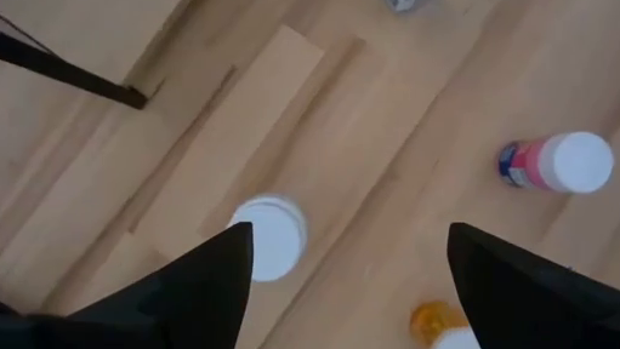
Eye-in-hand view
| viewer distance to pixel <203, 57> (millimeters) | 312 |
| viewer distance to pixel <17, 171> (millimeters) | 312 |
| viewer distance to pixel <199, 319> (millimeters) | 70 |
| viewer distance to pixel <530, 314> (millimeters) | 71 |
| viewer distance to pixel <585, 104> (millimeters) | 316 |
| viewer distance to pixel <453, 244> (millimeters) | 102 |
